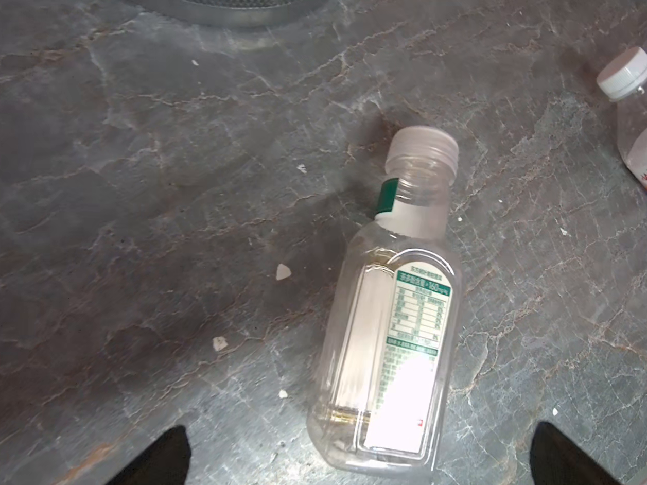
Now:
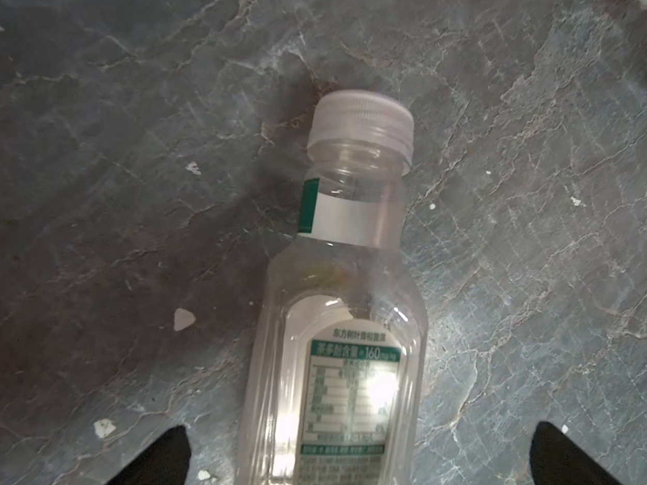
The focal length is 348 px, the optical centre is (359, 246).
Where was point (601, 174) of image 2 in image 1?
[583, 214]
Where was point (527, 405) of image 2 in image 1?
[525, 386]
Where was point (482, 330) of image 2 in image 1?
[492, 318]
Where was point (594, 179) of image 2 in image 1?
[577, 217]
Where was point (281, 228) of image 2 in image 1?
[355, 218]
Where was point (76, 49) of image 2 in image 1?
[239, 82]
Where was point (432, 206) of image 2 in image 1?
[459, 219]
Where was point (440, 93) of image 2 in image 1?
[468, 141]
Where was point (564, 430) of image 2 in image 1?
[555, 414]
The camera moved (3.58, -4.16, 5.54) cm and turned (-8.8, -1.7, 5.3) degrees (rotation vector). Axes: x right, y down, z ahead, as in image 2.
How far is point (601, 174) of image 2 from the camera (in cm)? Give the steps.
Same point in image 1: (583, 214)
Lens distortion: small
With the camera's turn undone = (583, 214) rotated by (8.8, 1.7, -5.3) degrees = (599, 135)
Parallax in y = 135 - 174 = -39 px
Pixels from centre = 135 - 246 = -111 px
Depth = (focal length * move down - pixels from centre * move ahead) / parallax = (348 * (-4.16) - (-111) * 5.54) / (-39) = (-1447.68 - (-614.94)) / (-39) = -832.74 / (-39) = 21.4 cm
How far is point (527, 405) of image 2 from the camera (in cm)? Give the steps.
Same point in image 1: (525, 386)
Lens distortion: small, but non-square pixels can throw off triangulation
Depth: about 19.6 cm
